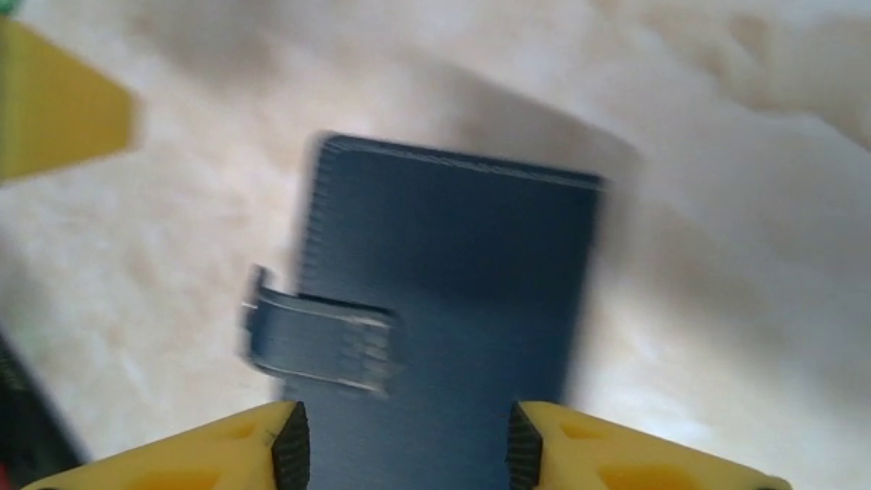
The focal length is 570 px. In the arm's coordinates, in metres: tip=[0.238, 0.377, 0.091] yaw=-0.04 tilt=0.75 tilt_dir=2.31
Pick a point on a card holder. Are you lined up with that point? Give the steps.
Card holder: at (442, 297)
Where the gripper would land if lowered vertically: (519, 376)
Offset right in the image ≈ -0.016 m
Offset up in the image ≈ 0.017 m
Image right, in the arm's axes = (cos(yaw), sin(yaw)) = (cos(-0.04), sin(-0.04)) = (0.999, -0.040)
Image up, in the arm's axes = (-sin(yaw), cos(yaw)) = (0.040, 0.999)
Move = offset right × image right + offset up × image up = -0.016 × (0.999, -0.040) + 0.017 × (0.040, 0.999) = (-0.015, 0.018) m
New position = tip + move = (0.238, 0.377) + (-0.015, 0.018) = (0.223, 0.395) m
Distance to move = √((-0.015)² + 0.018²) = 0.023 m
Lined up (within 0.02 m)? 0.023 ≥ 0.02, so no
